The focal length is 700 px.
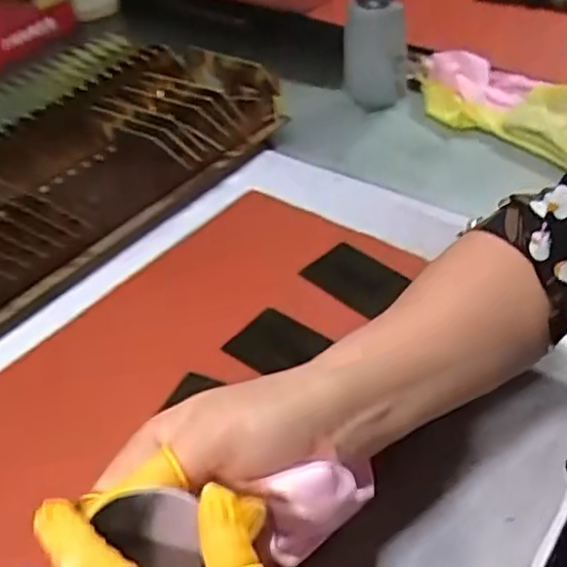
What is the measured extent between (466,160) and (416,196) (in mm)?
67

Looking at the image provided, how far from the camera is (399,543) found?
380mm

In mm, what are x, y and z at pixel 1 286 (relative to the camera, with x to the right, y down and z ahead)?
(-196, 2, 501)

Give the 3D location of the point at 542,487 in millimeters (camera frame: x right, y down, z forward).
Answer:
(148, 117, 396)

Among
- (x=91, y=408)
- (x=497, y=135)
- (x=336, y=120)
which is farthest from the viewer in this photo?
(x=336, y=120)

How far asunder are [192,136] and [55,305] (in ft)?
0.58

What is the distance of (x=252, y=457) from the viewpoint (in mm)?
283

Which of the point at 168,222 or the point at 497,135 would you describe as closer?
the point at 168,222

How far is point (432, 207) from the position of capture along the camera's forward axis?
0.61 m

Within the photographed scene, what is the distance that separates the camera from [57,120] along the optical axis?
2.035ft

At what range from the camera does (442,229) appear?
1.974 feet

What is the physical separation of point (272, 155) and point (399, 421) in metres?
0.40

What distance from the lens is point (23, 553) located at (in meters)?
0.49

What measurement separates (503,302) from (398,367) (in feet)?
0.25

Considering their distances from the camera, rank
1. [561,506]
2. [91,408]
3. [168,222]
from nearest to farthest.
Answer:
[561,506] < [91,408] < [168,222]

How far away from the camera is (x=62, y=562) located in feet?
0.81

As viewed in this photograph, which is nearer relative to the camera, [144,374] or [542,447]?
[542,447]

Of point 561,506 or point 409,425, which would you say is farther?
point 561,506

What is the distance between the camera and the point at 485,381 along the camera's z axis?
0.37 metres

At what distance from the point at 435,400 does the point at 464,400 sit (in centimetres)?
2.4

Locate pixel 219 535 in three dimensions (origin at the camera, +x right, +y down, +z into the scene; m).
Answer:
(-0.023, 0.090, 0.252)

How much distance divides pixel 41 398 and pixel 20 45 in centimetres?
58.6

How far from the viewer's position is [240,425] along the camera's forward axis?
0.935ft
